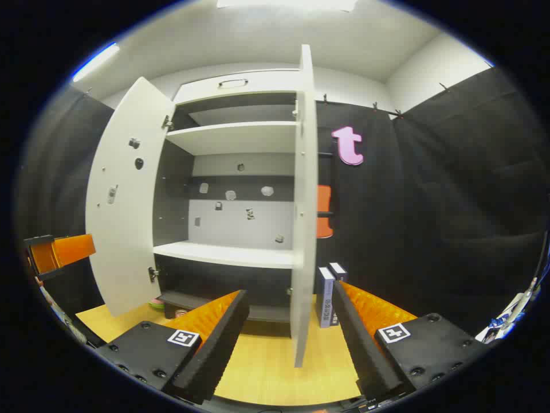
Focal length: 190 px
nearest to cam (the surface at 223,88|the surface at 373,184) = surface at 223,88
the surface at 304,256 distance from lens (cm) = 22.2
range to the surface at 157,301 (cm) = 51.2
